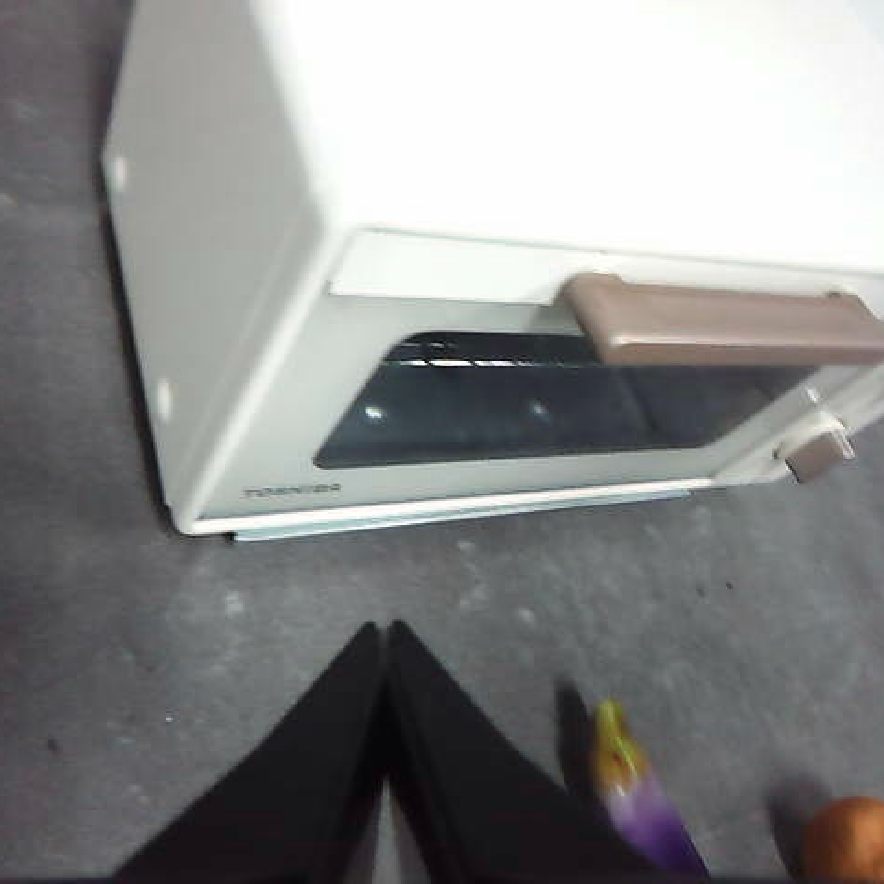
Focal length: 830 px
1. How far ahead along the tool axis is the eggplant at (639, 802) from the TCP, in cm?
About 17.6cm.
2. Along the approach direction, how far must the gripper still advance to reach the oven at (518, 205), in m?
About 0.125m.
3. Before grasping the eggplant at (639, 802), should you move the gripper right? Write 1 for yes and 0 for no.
1
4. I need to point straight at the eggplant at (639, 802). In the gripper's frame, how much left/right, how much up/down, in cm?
10.6cm to the right / 19.7cm down.
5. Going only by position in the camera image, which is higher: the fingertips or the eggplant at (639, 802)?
The fingertips.
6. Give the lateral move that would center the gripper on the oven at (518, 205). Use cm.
3.4cm to the right.
